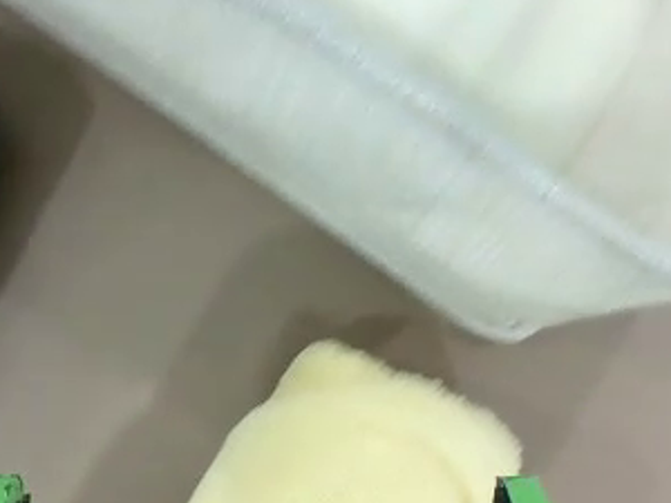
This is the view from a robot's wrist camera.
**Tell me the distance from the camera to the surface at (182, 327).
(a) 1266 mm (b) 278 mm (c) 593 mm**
b

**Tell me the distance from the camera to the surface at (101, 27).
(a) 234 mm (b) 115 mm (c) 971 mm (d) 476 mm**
a

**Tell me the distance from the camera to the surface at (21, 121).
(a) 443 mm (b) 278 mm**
b

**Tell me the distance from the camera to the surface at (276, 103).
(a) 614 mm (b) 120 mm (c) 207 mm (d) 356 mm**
c

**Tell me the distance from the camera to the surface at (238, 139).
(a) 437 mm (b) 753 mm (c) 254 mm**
c

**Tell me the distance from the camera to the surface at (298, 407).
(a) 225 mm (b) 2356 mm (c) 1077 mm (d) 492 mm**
a

